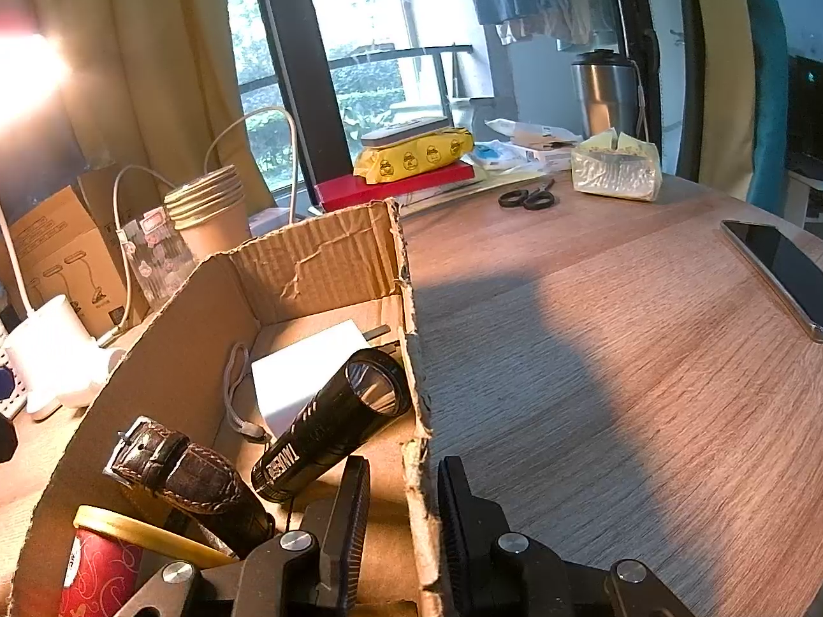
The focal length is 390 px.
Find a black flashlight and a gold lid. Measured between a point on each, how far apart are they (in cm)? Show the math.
Black flashlight: at (367, 394), depth: about 10.0 cm
Gold lid: at (101, 521), depth: about 7.3 cm
Gap across the image: about 7.5 cm
Depth gap = 10.0 - 7.3 = 2.7 cm
Total distance = sqrt(gap across the image^2 + depth gap^2) = sqrt(7.5^2 + 2.7^2) = 8.0 cm
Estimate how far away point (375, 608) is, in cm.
10.8
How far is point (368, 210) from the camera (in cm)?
22.5
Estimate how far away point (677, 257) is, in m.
0.238
